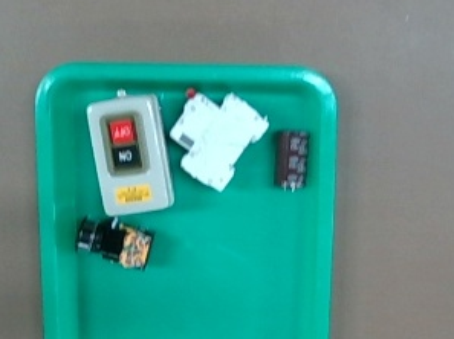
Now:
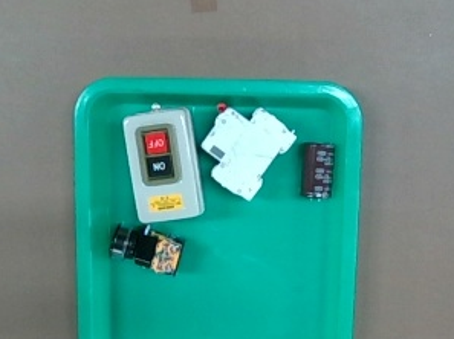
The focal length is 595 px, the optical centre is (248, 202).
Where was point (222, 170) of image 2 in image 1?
[192, 159]
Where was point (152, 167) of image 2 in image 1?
[118, 157]
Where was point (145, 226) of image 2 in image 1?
[113, 219]
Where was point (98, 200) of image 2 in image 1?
[62, 192]
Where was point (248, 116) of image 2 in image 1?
[218, 103]
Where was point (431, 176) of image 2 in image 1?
[408, 164]
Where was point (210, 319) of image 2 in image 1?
[182, 315]
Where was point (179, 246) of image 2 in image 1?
[149, 239]
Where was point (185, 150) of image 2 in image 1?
[153, 139]
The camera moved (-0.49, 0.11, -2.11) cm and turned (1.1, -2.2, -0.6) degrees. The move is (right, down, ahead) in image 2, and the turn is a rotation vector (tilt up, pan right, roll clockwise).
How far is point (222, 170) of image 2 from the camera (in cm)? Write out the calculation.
In image 1: (192, 159)
Lens distortion: small
Without the rotation = (192, 159) rotated by (-1.1, 2.2, 0.6) degrees = (215, 170)
Shift in x = 215 - 222 = -7 px, too small to triangulate
Estimated depth: about 54.1 cm
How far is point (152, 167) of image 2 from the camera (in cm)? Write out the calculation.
In image 1: (118, 157)
Lens distortion: small
Without the rotation = (118, 157) rotated by (-1.1, 2.2, 0.6) degrees = (142, 168)
Shift in x = 142 - 152 = -10 px
Pixels from centre = 142 - 248 = -106 px
Depth = (focal length * move right - pixels from centre * move ahead) / shift = (595 * (-0.49) - (-106) * (-2.11)) / (-10) = (-291.55 - 223.66) / (-10) = -515.21 / (-10) = 51.5 cm
